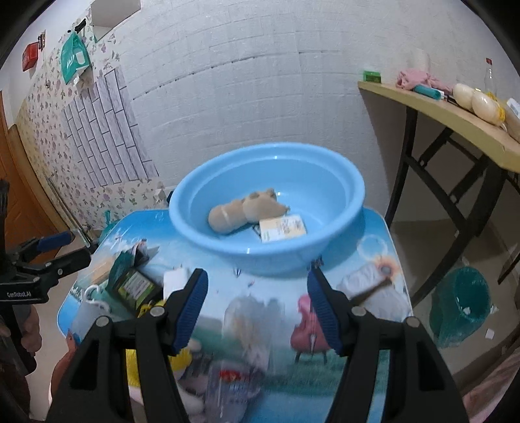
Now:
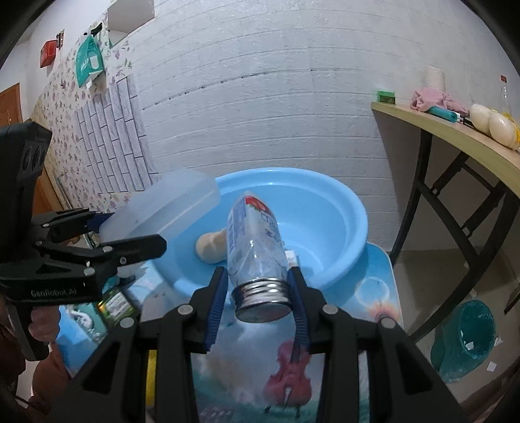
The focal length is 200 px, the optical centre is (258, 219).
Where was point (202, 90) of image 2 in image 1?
[193, 76]
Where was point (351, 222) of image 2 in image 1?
[349, 184]
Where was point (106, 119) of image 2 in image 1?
[95, 112]
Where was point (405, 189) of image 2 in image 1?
[393, 162]
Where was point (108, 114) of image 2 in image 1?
[97, 108]
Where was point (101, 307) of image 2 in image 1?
[119, 289]
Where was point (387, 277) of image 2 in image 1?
[385, 236]
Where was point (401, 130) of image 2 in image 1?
[387, 107]
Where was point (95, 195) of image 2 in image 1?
[88, 190]
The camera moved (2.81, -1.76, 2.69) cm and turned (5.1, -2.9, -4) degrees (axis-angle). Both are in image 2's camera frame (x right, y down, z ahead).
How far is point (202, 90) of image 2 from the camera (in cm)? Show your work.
Match in image 1: (193, 76)
Lens distortion: too large to triangulate
Estimated depth ≈ 58.5 cm
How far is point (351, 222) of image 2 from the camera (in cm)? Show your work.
Match in image 1: (349, 184)
Lens distortion: too large to triangulate
Estimated depth ≈ 20.3 cm
